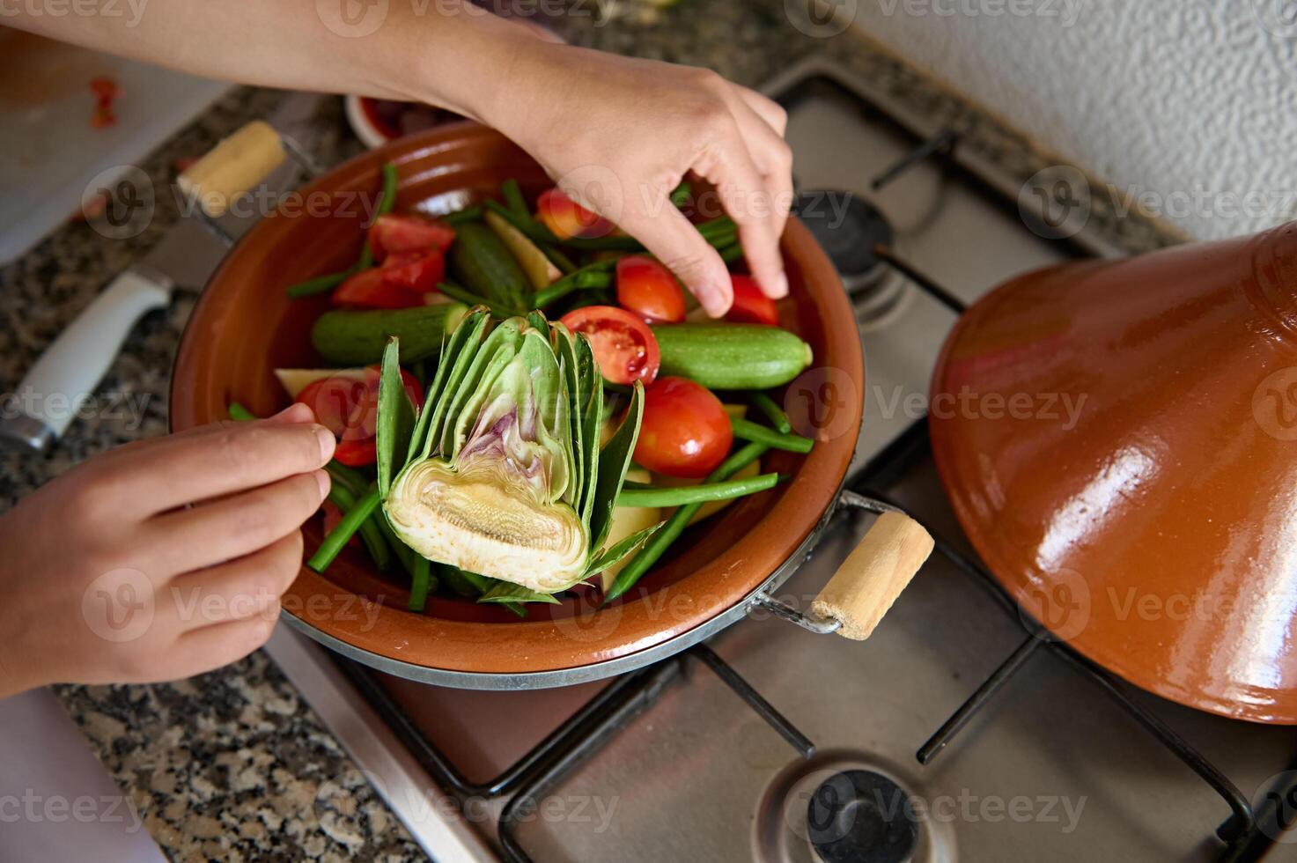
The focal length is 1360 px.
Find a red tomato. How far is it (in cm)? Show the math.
Location: (682, 430)
Edge pixels: (674, 378), (691, 476)
Span in the image = √((691 − 674)² + (476 − 378)²) = 99 px
Actual span ≈ 4.2 cm
Distance = focal length × actual span / span in the image = 1360 × 4.2 / 99 = 57.7 cm
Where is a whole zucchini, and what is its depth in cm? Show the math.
Location: (732, 355)
Edge pixels: (658, 345), (809, 361)
Span in the image = √((809 − 658)² + (361 − 345)²) = 152 px
Actual span ≈ 6.7 cm
Distance = focal length × actual span / span in the image = 1360 × 6.7 / 152 = 59.9 cm
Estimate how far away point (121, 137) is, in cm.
81.2
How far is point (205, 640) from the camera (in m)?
0.48
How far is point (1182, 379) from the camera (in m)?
0.54
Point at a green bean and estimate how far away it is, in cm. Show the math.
Location: (677, 525)
Edge pixels: (605, 602), (755, 443)
Span in the image = √((755 − 605)² + (602 − 443)²) = 219 px
Actual span ≈ 9.2 cm
Distance = focal length × actual span / span in the image = 1360 × 9.2 / 219 = 57.1 cm
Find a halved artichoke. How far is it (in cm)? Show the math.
Location: (504, 457)
Edge pixels: (471, 312), (539, 597)
Span in the image = √((539 − 471)² + (597 − 312)²) = 293 px
Actual span ≈ 11.4 cm
Distance = focal length × actual span / span in the image = 1360 × 11.4 / 293 = 52.9 cm
